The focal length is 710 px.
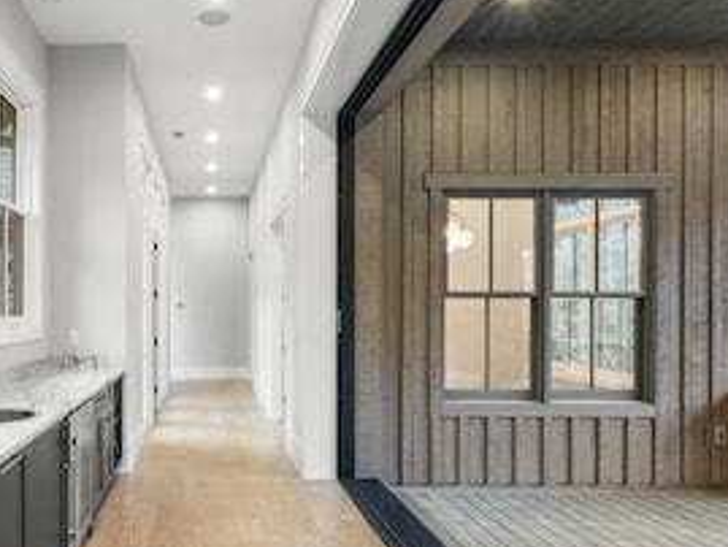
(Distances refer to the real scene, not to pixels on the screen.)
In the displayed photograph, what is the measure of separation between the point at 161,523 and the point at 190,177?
7.21 m

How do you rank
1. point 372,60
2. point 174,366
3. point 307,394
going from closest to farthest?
1. point 372,60
2. point 307,394
3. point 174,366

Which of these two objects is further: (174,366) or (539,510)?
(174,366)

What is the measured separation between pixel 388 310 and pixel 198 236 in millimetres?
7461

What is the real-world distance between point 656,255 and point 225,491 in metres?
3.51

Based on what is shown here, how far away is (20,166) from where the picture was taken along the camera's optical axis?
4672mm

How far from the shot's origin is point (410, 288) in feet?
17.8

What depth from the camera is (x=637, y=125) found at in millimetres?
5774

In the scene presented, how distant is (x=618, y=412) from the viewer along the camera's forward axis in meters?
5.58

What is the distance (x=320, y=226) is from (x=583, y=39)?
7.20ft

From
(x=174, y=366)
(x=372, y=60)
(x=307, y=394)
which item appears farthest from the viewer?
(x=174, y=366)

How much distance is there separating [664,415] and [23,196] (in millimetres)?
4845

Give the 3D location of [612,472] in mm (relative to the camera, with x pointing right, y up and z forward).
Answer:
(1730, -1473, 5598)

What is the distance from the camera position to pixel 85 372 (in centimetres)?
454

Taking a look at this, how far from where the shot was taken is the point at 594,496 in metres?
5.28

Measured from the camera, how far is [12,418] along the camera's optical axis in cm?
282

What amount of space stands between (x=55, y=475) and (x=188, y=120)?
5.20 m

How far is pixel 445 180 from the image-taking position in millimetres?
5475

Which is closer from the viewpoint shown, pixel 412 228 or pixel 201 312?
pixel 412 228

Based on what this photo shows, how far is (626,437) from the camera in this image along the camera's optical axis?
563 centimetres

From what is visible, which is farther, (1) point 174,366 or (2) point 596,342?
(1) point 174,366

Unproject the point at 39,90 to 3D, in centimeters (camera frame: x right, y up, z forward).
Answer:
(-231, 130, 483)

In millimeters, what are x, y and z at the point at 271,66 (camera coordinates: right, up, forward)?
(-798, 1654, 5912)
